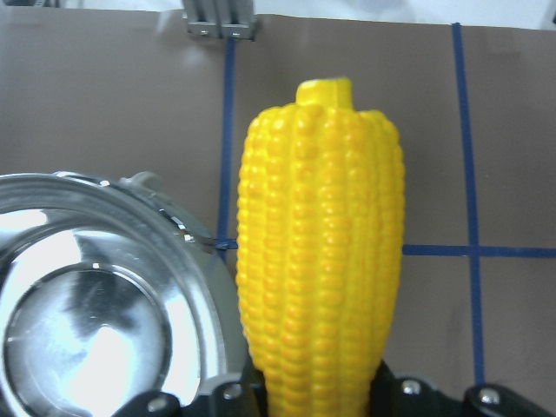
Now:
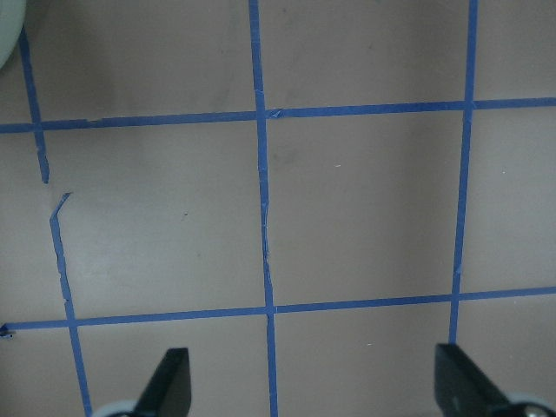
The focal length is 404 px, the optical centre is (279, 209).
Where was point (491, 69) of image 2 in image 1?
out of view
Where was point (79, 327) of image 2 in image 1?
out of view
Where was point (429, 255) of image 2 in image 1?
out of view
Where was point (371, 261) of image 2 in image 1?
out of view
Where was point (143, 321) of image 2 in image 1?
out of view
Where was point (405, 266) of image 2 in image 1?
out of view
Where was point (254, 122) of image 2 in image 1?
out of view
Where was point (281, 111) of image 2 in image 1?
out of view
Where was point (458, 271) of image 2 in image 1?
out of view
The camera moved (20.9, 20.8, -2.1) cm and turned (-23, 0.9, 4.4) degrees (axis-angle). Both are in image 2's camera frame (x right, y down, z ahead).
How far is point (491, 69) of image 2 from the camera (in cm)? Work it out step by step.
Same point in image 1: out of view, so can't triangulate
Depth: about 45.0 cm
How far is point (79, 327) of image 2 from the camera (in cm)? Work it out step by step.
Same point in image 1: out of view, so can't triangulate
Depth: about 49.9 cm
